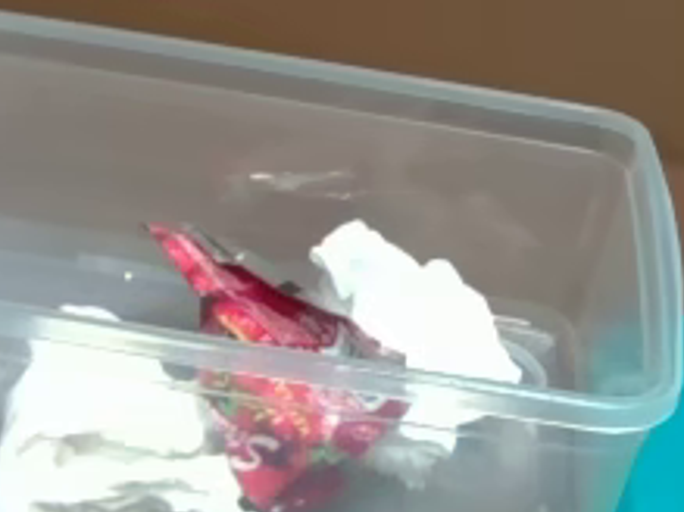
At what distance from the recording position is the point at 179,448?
26.4cm

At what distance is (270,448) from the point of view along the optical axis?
0.827 ft

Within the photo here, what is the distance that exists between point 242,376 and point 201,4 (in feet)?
1.417

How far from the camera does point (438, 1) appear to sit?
0.586m

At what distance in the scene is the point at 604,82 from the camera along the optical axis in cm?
58.5

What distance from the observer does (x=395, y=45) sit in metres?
0.607

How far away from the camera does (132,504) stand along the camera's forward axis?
0.937 ft

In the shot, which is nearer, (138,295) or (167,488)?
(167,488)

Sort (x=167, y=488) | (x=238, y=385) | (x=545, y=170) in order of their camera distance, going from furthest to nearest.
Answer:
(x=545, y=170) > (x=167, y=488) > (x=238, y=385)

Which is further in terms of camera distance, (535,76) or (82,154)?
(535,76)

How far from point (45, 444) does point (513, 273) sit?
196 mm

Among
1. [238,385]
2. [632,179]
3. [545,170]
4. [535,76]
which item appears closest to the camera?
[238,385]

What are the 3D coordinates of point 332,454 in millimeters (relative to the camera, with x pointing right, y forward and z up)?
(-2, 249, -48)

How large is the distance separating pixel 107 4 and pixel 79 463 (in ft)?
1.380

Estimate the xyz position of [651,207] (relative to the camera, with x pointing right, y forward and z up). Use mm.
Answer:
(96, 305, 15)

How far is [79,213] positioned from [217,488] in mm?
196

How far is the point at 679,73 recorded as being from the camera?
0.569 m

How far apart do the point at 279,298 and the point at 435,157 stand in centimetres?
8.4

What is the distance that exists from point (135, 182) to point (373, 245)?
0.106 meters

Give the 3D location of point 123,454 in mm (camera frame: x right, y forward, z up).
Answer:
(-56, 275, -52)

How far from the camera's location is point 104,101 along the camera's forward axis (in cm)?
40.5

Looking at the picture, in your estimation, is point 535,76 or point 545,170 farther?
point 535,76

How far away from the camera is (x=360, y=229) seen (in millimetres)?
374
